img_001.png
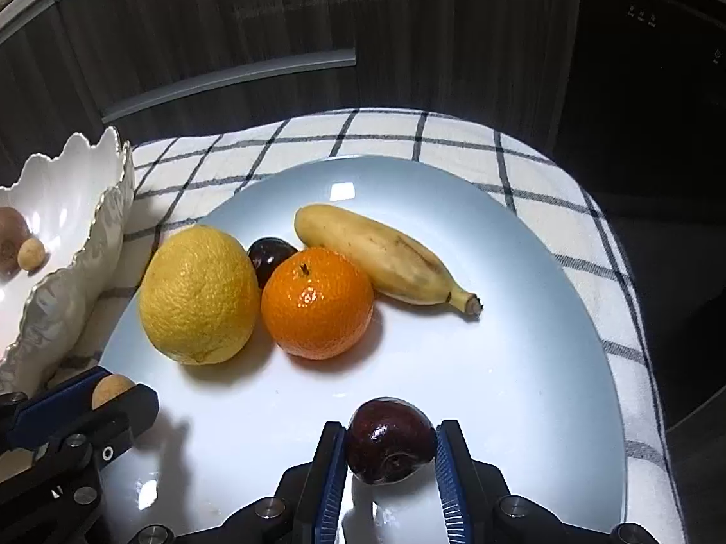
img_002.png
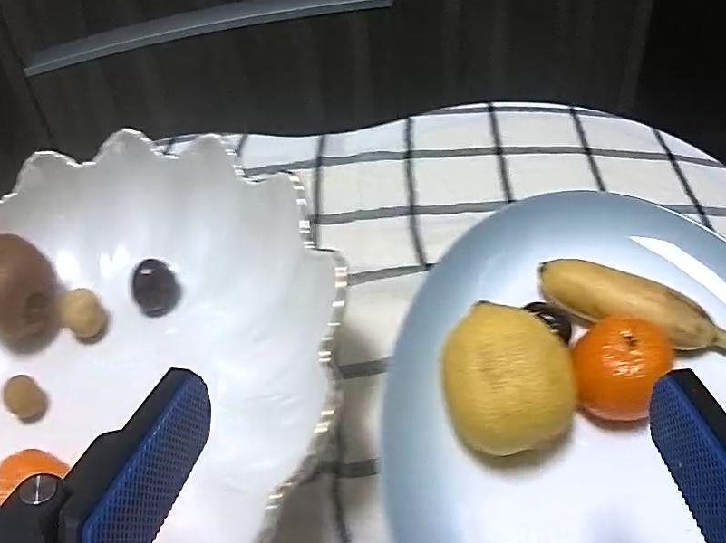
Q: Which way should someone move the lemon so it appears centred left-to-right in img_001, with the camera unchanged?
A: right
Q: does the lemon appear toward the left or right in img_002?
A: right
